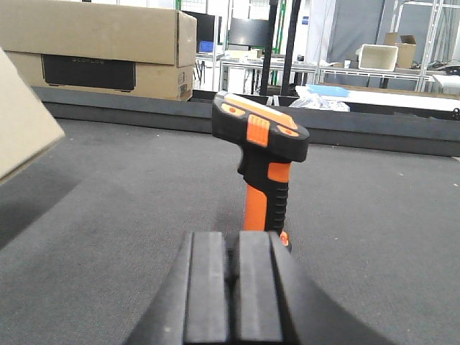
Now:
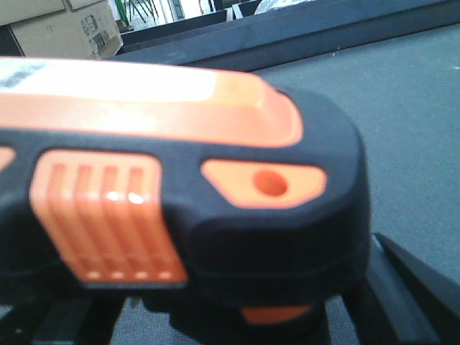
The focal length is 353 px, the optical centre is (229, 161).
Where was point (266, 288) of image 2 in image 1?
[282, 148]
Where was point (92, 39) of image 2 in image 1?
[179, 87]
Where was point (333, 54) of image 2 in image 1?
[333, 146]
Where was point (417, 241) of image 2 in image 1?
[336, 228]
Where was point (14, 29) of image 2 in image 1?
[137, 66]
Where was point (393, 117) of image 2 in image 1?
[351, 185]
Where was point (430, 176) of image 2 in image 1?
[355, 210]
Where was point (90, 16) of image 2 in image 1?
[183, 72]
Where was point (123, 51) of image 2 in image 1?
[191, 100]
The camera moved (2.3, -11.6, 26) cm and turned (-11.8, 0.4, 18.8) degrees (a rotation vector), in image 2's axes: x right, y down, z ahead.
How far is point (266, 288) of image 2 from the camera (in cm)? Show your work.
In image 1: (282, 148)
Lens distortion: small
With the camera's turn undone = (282, 148) rotated by (11.8, -0.4, -18.8) degrees = (262, 58)
Parallax in y = 58 − 288 = -230 px
Pixels from centre = 58 − 161 = -103 px
Depth = (focal length × move down − pixels from centre × move ahead) ÷ parallax = (353 × (-11.6) − (-103) × 26) ÷ (-230) = (-4094.8 − (-2678)) ÷ (-230) = -1416.8 ÷ (-230) = 6.2 cm
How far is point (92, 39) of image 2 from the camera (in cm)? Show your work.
In image 1: (179, 87)
Lens distortion: small
With the camera's turn undone = (179, 87) rotated by (11.8, -0.4, -18.8) degrees = (138, 30)
Parallax in x = 138 − 92 = 46 px
Pixels from centre = 138 − 229 = -91 px
Depth = (focal length × move right − pixels from centre × move ahead) ÷ parallax = (353 × 2.3 − (-91) × 26) ÷ 46 = (811.9 − (-2366)) ÷ 46 = 3177.9 ÷ 46 = 69.1 cm
